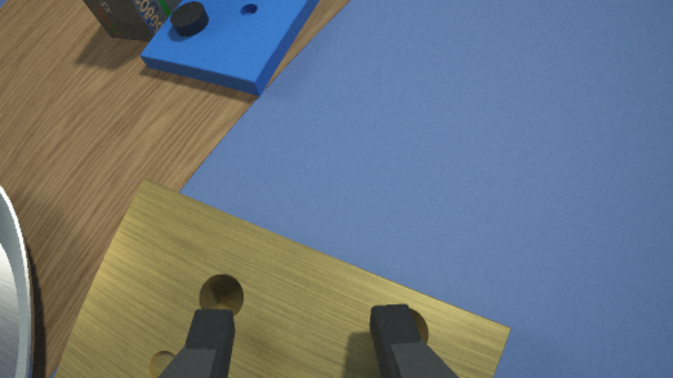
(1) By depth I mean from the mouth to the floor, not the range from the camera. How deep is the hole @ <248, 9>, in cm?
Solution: 0.5
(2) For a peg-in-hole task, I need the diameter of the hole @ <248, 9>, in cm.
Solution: 1.0
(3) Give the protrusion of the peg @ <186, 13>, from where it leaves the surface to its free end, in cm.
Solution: 0.8
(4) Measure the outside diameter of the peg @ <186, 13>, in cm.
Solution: 1.9
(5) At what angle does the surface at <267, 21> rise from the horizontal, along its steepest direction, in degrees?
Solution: 0
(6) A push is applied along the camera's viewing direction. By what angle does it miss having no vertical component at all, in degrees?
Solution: 68
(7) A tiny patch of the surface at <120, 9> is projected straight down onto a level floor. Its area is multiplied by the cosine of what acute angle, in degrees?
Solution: 90
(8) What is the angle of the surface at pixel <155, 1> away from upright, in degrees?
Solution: 0
